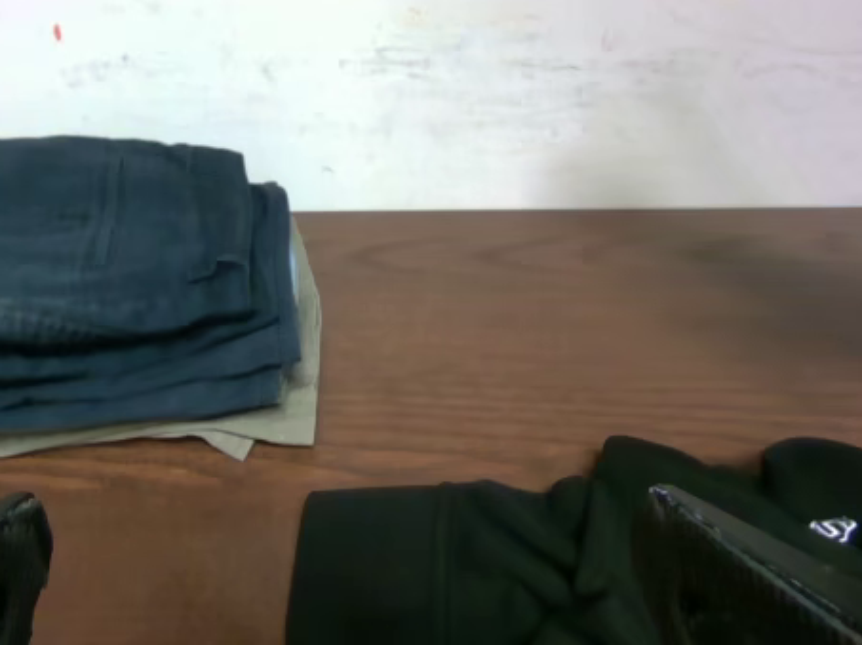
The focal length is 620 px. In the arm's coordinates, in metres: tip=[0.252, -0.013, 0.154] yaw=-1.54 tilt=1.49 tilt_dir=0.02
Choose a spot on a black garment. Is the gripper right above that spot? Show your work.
Black garment: pixel (476, 562)
Spot straight below the gripper: below the picture
Offset right in the picture ≈ 0.066 m
Offset up in the picture ≈ 0.112 m
Picture right, in the arm's axes = (cos(yaw), sin(yaw)) = (cos(-1.54), sin(-1.54)) = (0.031, -1.000)
Picture up, in the arm's axes = (-sin(yaw), cos(yaw)) = (1.000, 0.031)
Move = offset right * picture right + offset up * picture up = 0.066 * (0.031, -1.000) + 0.112 * (1.000, 0.031) = (0.114, -0.063) m
Goal = tip + move = (0.252, -0.013) + (0.114, -0.063) = (0.366, -0.076) m
Distance to move = sqrt(0.114^2 + (-0.063)^2) = 0.130 m
Lined up (within 0.02 m)? 0.130 >= 0.02, so no
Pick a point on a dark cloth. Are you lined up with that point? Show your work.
Dark cloth: pixel (58, 284)
Spot straight below the gripper: below the picture
Offset right in the picture ≈ -0.154 m
Offset up in the picture ≈ 0.234 m
Picture right, in the arm's axes = (cos(yaw), sin(yaw)) = (cos(-1.54), sin(-1.54)) = (0.031, -1.000)
Picture up, in the arm's axes = (-sin(yaw), cos(yaw)) = (1.000, 0.031)
Move = offset right * picture right + offset up * picture up = -0.154 * (0.031, -1.000) + 0.234 * (1.000, 0.031) = (0.229, 0.161) m
Goal = tip + move = (0.252, -0.013) + (0.229, 0.161) = (0.481, 0.148) m
Distance to move = sqrt(0.229^2 + 0.161^2) = 0.280 m
Lined up (within 0.02 m)? 0.280 >= 0.02, so no
